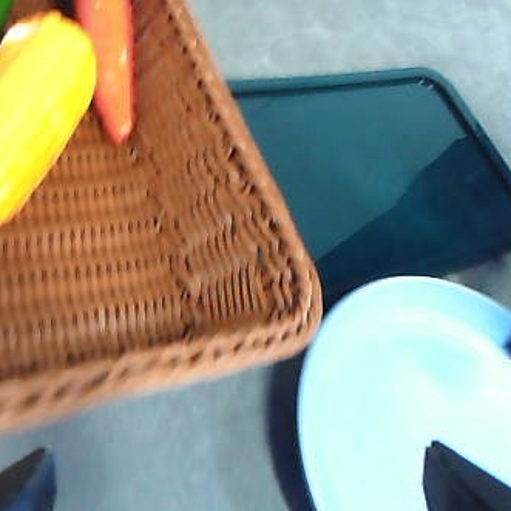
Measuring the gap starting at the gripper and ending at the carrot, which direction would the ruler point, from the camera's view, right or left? left
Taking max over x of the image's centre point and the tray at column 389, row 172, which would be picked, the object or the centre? the object
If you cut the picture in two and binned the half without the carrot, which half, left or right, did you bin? right
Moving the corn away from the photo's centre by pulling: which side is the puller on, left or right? left
